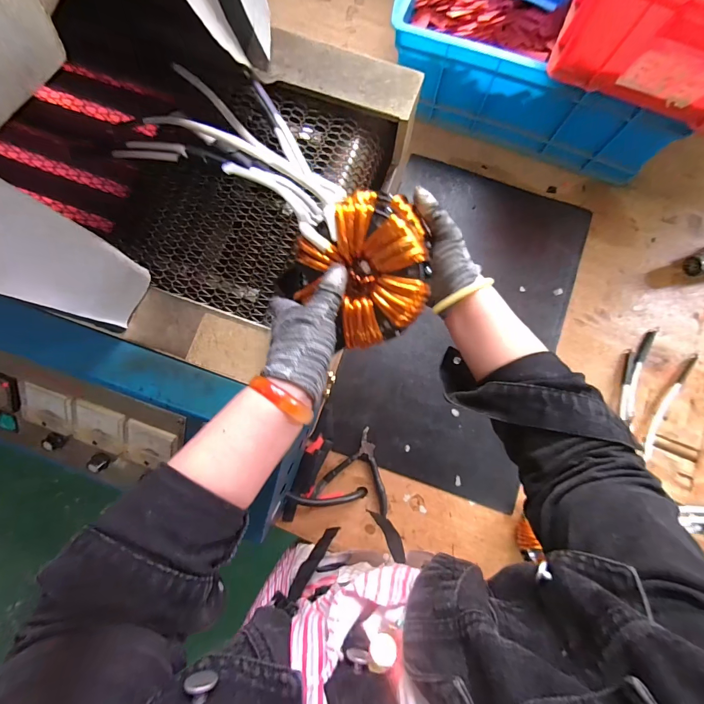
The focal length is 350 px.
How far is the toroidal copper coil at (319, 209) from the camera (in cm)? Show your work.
Opposite edges: (173, 66), (428, 289)
Actual size: about 34.3 cm
Size in pixels = sqrt((428 - 173)^2 + (289 - 66)^2) = 339 px
Distance from the camera = focal length * actual size / size in pixels = 350 * 34.3 / 339 = 35.4 cm
